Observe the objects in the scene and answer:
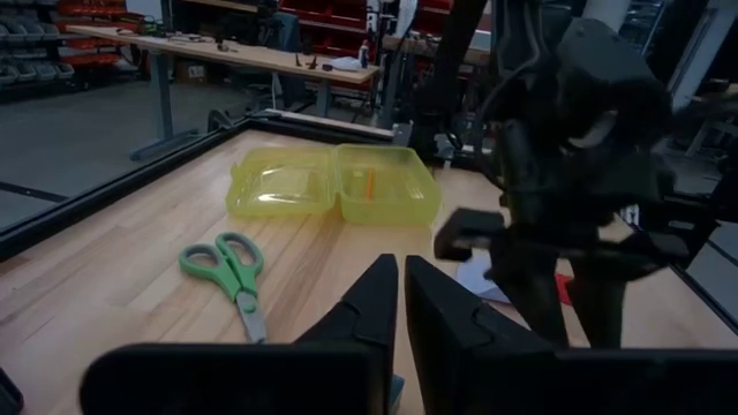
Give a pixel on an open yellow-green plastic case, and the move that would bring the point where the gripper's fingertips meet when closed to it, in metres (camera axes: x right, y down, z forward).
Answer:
(334, 183), offset (-0.063, -0.059, 0.429)

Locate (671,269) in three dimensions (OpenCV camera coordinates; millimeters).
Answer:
(415, 80, 511)

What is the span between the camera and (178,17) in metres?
3.494

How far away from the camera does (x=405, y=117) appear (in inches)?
30.08

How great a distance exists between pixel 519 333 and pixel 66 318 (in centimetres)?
37.2

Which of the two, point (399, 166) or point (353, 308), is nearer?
point (353, 308)

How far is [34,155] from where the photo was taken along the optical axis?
2328 millimetres

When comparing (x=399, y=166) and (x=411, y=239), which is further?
(x=399, y=166)

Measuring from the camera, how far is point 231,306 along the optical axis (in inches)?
13.48

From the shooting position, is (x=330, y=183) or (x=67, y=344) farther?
(x=330, y=183)

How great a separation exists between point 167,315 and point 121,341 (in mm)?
38

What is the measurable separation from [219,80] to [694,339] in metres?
4.454

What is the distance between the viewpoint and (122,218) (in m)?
0.436

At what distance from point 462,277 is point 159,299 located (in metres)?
0.316

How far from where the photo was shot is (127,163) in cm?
241.8

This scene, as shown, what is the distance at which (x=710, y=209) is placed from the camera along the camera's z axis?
0.709 metres

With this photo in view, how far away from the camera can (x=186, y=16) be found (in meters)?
3.489

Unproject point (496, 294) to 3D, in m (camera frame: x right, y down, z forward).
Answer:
(0.140, 0.093, 0.419)
